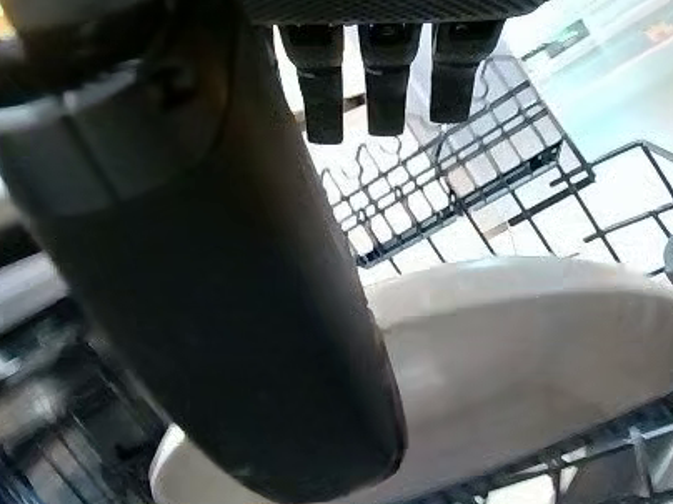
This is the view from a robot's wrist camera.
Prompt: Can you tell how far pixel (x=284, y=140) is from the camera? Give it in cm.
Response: It's about 6.4 cm away.

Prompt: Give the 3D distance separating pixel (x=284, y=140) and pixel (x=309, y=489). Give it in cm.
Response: Looks like 7.5 cm.

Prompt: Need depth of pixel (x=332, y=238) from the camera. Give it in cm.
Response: Close to 7.6 cm.

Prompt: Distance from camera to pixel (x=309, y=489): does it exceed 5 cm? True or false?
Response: True

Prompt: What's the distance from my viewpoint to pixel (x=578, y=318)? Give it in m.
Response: About 0.142 m.

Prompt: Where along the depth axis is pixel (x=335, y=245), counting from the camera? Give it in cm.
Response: 7.8 cm from the camera.

